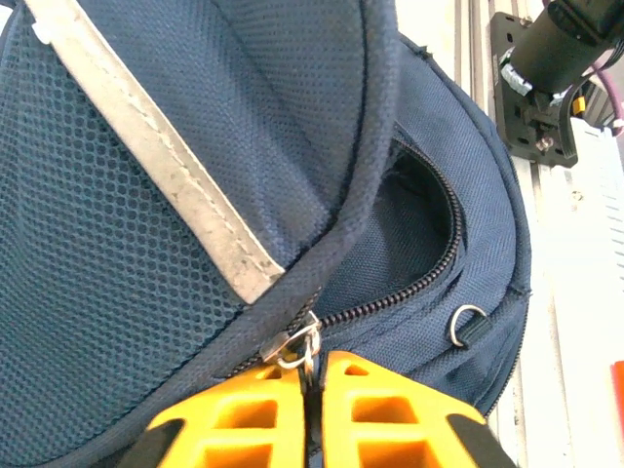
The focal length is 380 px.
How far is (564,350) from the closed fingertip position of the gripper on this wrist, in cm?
23.2

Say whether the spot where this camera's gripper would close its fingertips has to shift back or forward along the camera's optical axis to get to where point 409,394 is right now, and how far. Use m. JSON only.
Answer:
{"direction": "back", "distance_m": 0.024}

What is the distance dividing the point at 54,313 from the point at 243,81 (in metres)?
0.07

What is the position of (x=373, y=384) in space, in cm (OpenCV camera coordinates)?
(1.3, 2.9, 7.4)

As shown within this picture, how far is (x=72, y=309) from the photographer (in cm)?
8.4

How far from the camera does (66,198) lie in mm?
80

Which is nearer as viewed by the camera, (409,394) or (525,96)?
(409,394)

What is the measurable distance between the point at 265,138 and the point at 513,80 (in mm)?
334

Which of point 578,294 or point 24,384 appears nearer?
point 24,384

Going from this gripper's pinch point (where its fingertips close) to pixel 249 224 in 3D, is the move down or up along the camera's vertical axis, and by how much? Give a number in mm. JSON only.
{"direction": "up", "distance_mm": 36}

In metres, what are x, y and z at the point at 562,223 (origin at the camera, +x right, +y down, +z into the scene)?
(0.200, -0.008, 0.299)

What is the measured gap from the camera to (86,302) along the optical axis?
0.08 meters

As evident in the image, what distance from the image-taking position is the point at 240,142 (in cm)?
7.5

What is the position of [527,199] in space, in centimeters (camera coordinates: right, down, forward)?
(17.6, -2.8, 30.4)

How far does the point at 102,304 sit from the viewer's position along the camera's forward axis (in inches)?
3.22

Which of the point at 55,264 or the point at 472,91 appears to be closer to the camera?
the point at 55,264

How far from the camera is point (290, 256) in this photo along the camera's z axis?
7.4 cm

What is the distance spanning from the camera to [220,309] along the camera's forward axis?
0.249ft

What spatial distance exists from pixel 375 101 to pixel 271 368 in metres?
0.06

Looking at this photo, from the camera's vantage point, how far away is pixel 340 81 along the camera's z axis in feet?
0.23

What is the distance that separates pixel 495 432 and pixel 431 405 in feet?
0.64

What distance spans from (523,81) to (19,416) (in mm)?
386

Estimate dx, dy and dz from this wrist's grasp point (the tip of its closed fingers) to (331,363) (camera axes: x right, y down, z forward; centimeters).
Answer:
(0.3, -0.7, -1.0)

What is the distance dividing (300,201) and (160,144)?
1.15 inches

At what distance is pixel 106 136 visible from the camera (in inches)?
2.99
